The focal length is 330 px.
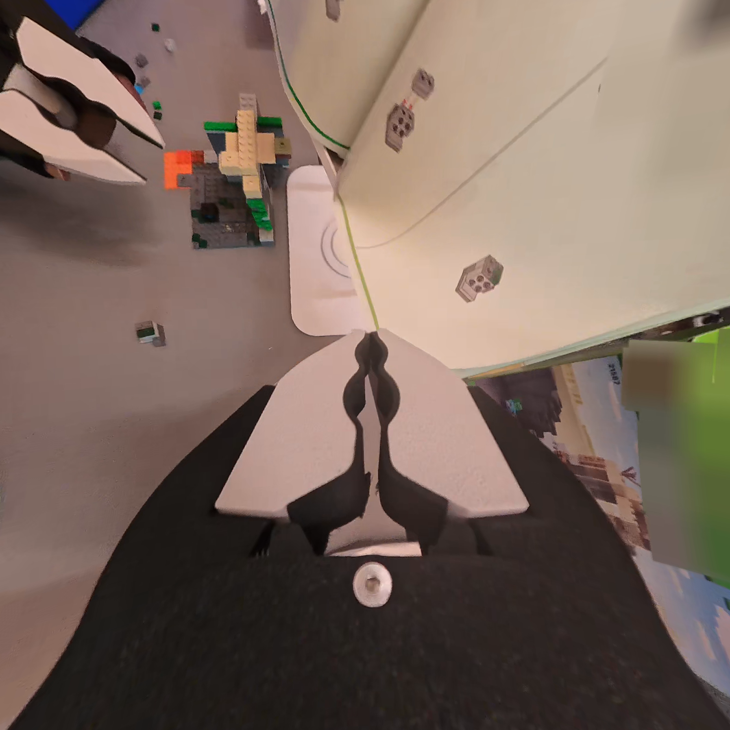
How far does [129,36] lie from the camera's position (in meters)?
0.426

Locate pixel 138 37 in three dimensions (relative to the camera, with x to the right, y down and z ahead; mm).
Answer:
(-300, -435, 427)

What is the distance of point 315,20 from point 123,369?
0.374 metres

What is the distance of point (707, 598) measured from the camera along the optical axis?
173mm

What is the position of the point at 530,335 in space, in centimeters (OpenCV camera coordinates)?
(8.4, -1.6, 16.3)

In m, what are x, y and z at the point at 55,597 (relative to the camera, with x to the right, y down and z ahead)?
(-0.313, 0.234, 0.348)

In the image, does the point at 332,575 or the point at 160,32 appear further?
the point at 160,32

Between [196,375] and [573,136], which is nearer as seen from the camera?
[573,136]

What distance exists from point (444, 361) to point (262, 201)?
0.271m

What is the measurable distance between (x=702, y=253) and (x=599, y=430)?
0.137 m

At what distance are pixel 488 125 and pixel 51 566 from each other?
0.533 meters

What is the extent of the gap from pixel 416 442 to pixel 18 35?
1.130 ft

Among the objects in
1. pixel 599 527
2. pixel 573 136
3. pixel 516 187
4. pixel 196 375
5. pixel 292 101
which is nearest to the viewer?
pixel 599 527

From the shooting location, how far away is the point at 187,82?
42.6cm

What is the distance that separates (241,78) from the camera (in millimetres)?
434

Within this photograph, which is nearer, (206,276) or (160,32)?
(206,276)

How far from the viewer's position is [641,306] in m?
0.126

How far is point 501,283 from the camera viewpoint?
0.169 meters

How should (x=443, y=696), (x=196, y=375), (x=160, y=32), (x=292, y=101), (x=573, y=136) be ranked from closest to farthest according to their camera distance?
(x=443, y=696)
(x=573, y=136)
(x=292, y=101)
(x=196, y=375)
(x=160, y=32)

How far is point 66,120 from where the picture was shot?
0.842 ft

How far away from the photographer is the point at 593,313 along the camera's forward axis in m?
0.139

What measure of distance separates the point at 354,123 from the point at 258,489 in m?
0.241

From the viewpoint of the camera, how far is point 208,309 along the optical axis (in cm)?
39.5
